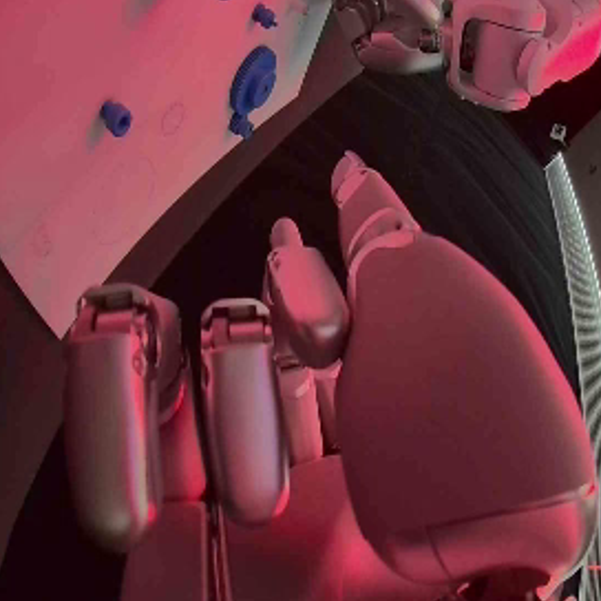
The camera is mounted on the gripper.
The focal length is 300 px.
(1) What's the difference between how far the round blue knob at (x=252, y=85) is and how far the spot at (x=151, y=34) is from the camera in m?
Solution: Approx. 0.122 m.
(2) How far does the camera sit from the spot at (x=191, y=104) in m?
Solution: Approx. 0.213 m.
(3) From where this photo was taken, how far away is the spot at (x=482, y=230) in m?
Solution: Approx. 1.175 m.
(4) The spot at (x=118, y=127) vs the spot at (x=149, y=250), which is nearer the lens?
Solution: The spot at (x=118, y=127).
